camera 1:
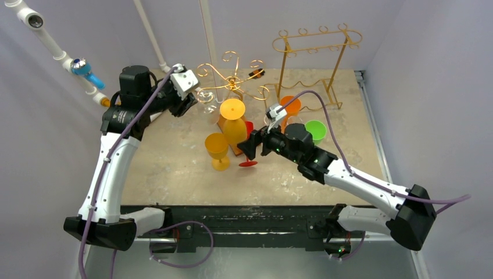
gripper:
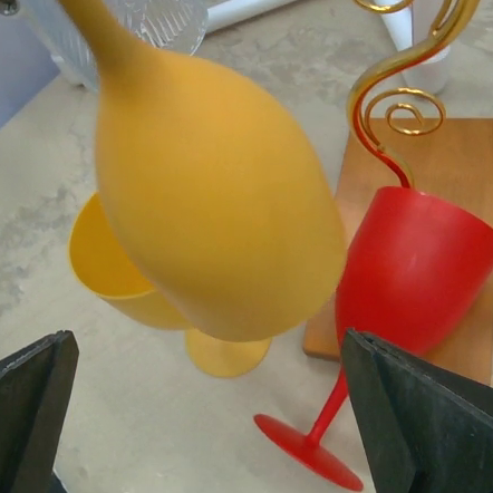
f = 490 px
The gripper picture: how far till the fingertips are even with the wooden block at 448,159 225 millimeters
